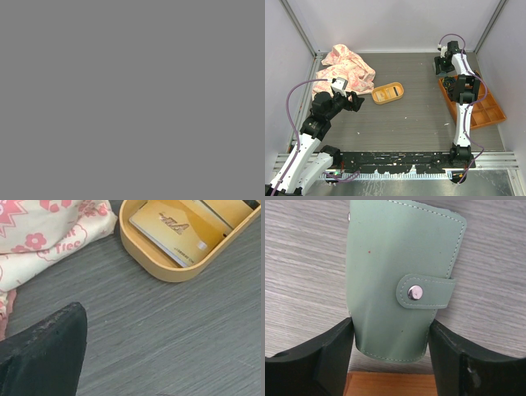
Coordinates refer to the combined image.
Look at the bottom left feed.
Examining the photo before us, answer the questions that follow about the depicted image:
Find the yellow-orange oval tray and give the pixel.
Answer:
(173, 272)

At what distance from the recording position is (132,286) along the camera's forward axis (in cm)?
39.0

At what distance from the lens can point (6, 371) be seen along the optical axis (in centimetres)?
9.0

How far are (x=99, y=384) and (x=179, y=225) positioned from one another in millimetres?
175

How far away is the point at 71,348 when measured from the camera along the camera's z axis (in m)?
0.134

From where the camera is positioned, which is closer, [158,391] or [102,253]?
[158,391]

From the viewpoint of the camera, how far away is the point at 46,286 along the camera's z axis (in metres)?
0.388

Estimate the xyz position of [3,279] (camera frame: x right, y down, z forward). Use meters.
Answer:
(-0.107, -0.016, 0.347)

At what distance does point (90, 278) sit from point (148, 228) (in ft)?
0.257

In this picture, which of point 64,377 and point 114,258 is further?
point 114,258

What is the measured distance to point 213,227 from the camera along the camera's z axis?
39.5cm

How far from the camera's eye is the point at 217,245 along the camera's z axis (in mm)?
355

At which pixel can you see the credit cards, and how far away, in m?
(200, 210), 0.403 m

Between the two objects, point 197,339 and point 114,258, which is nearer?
point 197,339

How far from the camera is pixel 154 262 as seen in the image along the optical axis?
1.161 ft

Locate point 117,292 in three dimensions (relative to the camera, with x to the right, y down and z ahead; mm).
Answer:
(-11, -6, 389)

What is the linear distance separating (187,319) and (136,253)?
8.3 centimetres

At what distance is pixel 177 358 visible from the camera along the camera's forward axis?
1.211 ft

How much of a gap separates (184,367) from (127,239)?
133mm
